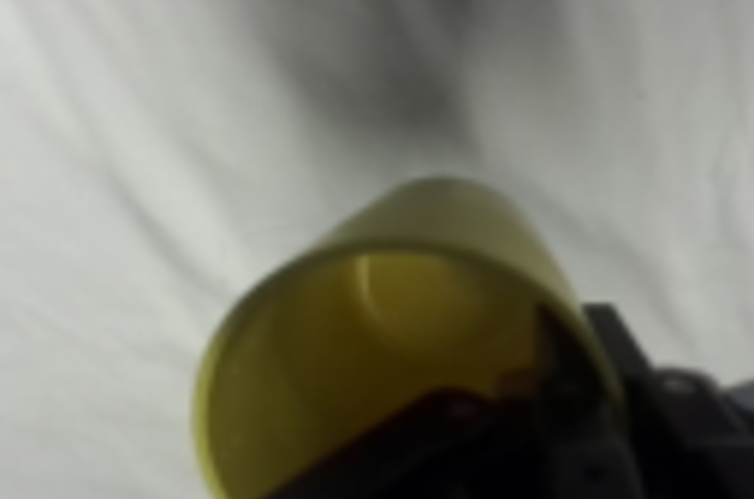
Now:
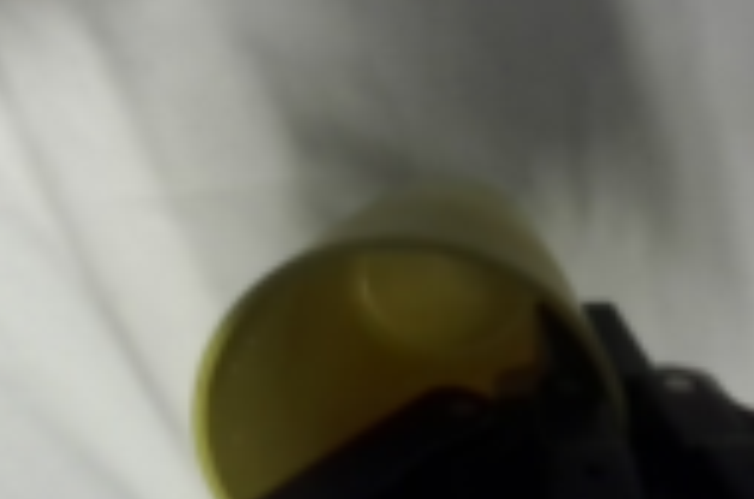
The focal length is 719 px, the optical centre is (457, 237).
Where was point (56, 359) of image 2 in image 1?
[49, 67]
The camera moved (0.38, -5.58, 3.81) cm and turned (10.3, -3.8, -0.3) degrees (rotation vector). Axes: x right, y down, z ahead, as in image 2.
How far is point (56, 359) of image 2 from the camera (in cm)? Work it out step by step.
Same point in image 1: (49, 67)
Lens distortion: small
Without the rotation = (49, 67) rotated by (-10.3, 3.8, 0.3) degrees = (120, 201)
Shift in y = 201 - 359 = -158 px
Pixels from centre = 201 - 237 = -36 px
Depth = (focal length * move down - pixels from centre * move ahead) / shift = (719 * (-5.58) - (-36) * 3.81) / (-158) = (-4012.02 - (-137.16)) / (-158) = -3874.86 / (-158) = 24.5 cm
